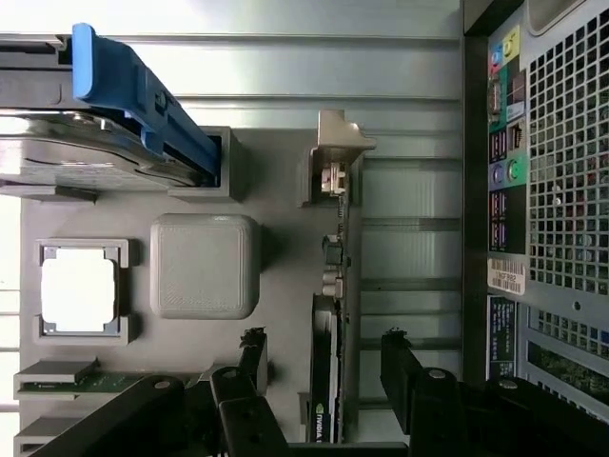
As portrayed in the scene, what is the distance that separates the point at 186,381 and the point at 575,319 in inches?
8.23

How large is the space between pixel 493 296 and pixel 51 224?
0.920 ft

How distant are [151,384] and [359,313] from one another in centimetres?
16.7

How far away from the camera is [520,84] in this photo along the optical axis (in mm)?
198

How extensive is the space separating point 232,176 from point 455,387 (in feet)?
0.501

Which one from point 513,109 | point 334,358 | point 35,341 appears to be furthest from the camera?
point 35,341

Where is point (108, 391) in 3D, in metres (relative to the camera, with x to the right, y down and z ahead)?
(-0.111, 0.091, 0.212)

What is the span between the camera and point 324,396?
167 mm

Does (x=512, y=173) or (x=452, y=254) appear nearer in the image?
(x=512, y=173)

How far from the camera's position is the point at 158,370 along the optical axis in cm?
23.9

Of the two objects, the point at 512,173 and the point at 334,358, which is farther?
the point at 512,173

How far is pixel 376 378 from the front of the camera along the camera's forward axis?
249 millimetres

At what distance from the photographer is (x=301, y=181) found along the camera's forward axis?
0.221 m

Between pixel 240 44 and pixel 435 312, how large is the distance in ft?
0.718

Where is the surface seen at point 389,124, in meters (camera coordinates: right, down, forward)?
(0.057, -0.072, 0.246)

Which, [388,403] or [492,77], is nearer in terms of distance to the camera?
[492,77]

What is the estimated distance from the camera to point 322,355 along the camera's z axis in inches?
6.58

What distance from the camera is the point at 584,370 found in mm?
173

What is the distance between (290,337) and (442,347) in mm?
101

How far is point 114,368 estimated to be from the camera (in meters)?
0.239

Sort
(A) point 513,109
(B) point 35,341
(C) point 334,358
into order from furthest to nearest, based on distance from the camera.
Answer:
1. (B) point 35,341
2. (A) point 513,109
3. (C) point 334,358

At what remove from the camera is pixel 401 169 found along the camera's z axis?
0.808ft

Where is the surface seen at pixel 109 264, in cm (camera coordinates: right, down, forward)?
(-11.6, 1.9, 22.4)
